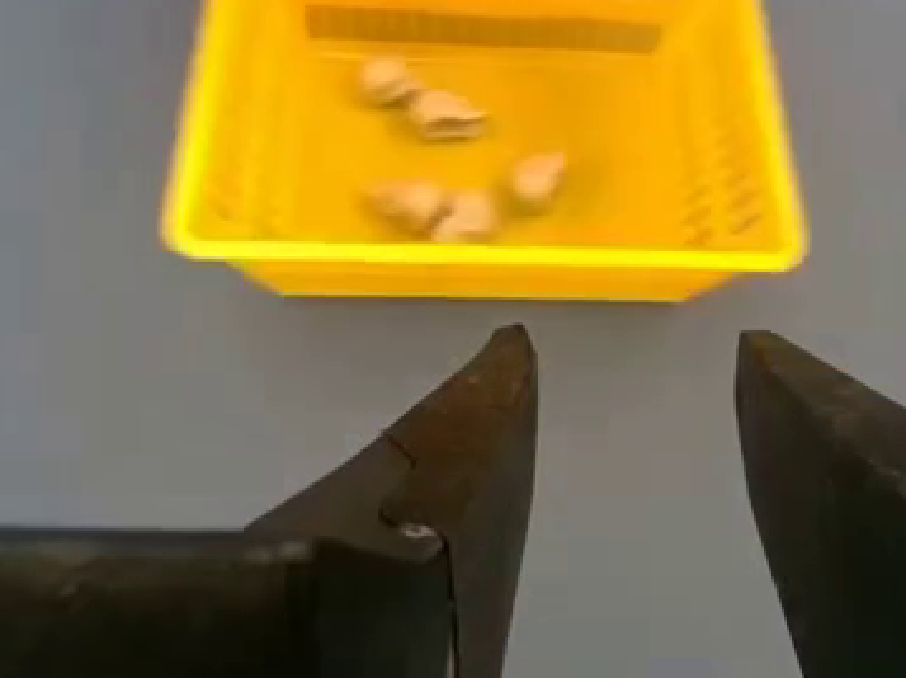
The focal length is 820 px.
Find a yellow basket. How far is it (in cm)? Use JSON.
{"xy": [582, 19], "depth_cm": 27.5}
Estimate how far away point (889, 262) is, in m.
0.275
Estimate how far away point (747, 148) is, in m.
0.227
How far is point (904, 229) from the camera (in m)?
0.281
